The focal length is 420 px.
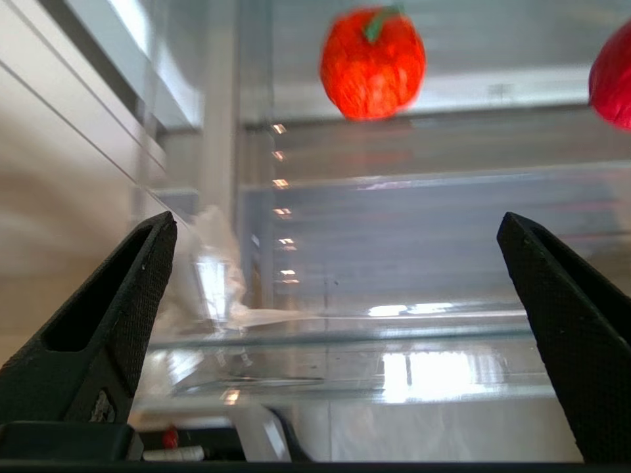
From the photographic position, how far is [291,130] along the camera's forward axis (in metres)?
0.417

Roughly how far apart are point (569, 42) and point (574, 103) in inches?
2.05

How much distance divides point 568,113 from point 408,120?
0.141m

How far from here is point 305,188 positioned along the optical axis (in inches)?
16.10

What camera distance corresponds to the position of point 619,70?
0.930 ft

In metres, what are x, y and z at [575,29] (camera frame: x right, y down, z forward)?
(0.217, -0.173, 0.354)

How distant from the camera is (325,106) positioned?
0.394 meters

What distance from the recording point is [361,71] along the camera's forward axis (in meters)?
0.306

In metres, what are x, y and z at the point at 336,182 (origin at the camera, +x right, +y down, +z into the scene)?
(0.019, -0.051, 0.402)

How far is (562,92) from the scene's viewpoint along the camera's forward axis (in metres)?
0.368

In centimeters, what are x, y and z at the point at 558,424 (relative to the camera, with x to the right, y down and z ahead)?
(57.6, 44.7, 100.5)

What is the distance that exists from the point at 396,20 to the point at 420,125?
0.116 meters

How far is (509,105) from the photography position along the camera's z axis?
0.378m

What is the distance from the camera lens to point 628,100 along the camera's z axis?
0.286m

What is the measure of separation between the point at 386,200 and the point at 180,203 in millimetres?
205

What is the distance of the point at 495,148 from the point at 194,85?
0.278 m

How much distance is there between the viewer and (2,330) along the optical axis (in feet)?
3.751
